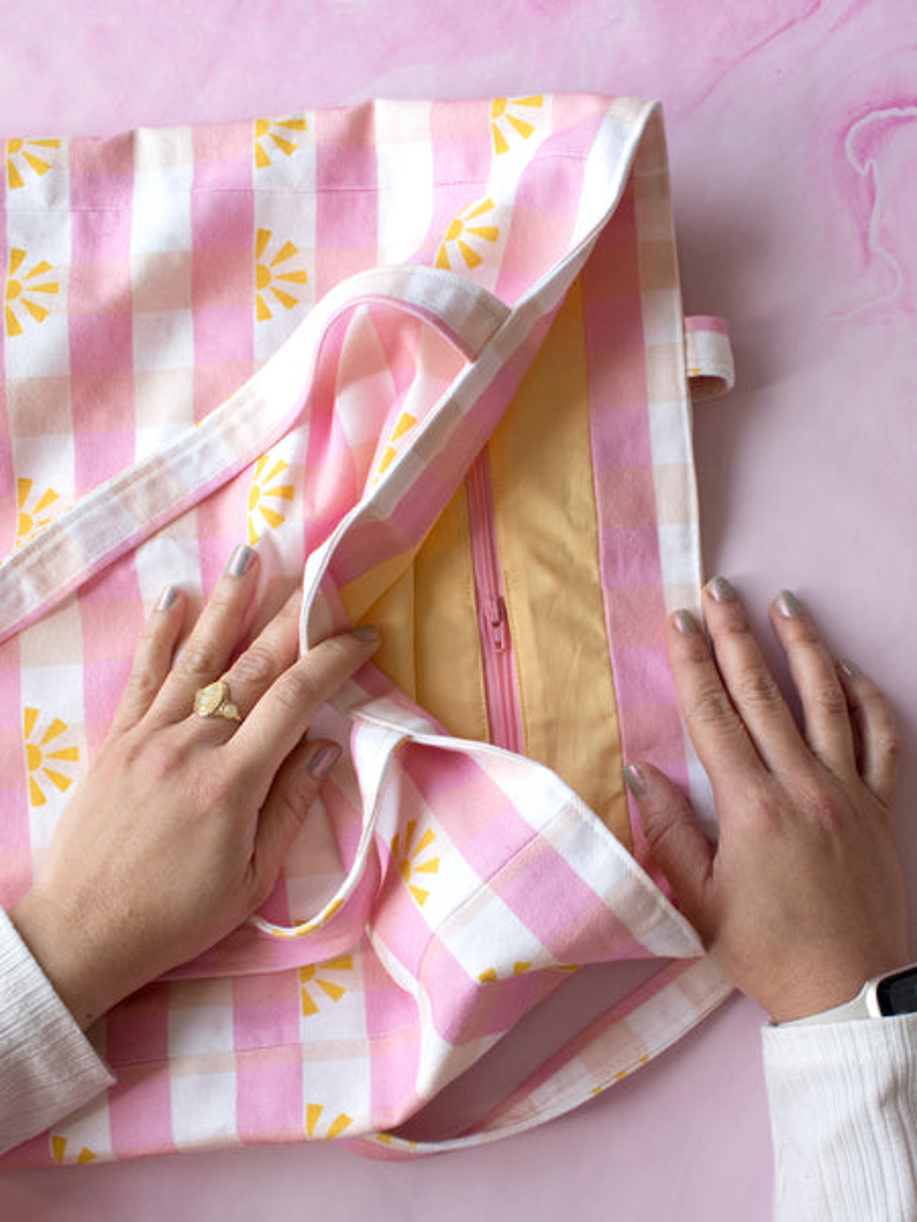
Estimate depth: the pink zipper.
around 0.708 meters
